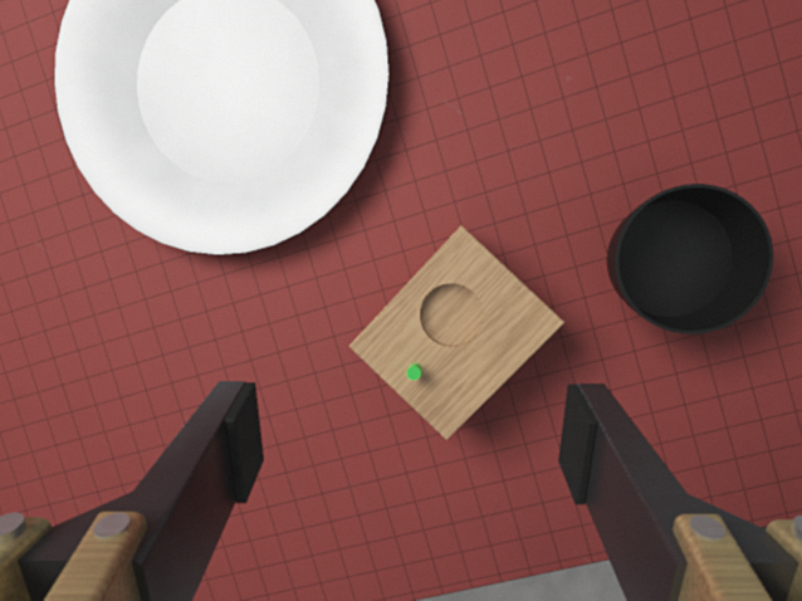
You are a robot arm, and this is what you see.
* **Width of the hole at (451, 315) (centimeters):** 3
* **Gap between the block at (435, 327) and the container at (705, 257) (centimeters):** 3
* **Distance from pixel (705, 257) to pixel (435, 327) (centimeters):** 16
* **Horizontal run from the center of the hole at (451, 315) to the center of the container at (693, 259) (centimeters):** 13
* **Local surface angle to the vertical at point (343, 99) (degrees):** 72
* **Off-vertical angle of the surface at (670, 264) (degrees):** 90
